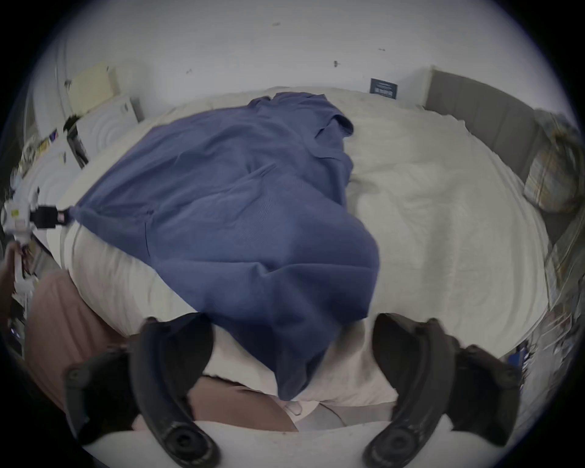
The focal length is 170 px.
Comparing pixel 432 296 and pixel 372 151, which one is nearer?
pixel 432 296

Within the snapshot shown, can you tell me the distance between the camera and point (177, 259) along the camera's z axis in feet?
0.43

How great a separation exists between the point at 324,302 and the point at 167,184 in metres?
0.23

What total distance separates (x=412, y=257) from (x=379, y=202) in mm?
61

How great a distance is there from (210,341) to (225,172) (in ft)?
0.57

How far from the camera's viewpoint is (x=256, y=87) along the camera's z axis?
0.82 metres

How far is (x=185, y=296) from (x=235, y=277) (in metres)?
0.05

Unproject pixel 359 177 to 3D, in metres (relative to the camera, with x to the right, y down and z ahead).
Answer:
(0.075, -0.064, 0.180)

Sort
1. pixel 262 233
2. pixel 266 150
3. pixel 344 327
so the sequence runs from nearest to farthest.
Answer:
pixel 344 327
pixel 262 233
pixel 266 150

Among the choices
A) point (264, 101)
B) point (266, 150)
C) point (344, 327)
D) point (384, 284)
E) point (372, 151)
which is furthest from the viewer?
point (264, 101)

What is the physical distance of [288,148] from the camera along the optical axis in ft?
0.65

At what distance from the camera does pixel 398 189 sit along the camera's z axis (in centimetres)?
17.1

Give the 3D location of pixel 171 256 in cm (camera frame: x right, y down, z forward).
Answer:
(-11.3, 2.0, 13.7)

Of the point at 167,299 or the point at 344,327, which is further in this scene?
the point at 167,299

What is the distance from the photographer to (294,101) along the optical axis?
1.095ft

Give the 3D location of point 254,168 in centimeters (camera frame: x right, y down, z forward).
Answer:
(-4.3, -7.7, 18.9)

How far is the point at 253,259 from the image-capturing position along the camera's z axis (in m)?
0.12

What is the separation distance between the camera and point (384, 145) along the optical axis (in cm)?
24.2

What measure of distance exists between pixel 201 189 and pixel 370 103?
614 mm

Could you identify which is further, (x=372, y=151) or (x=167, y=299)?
(x=372, y=151)

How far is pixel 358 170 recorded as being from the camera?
19.4 centimetres

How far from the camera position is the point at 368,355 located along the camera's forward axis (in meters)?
0.09

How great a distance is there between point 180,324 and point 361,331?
10.5 centimetres
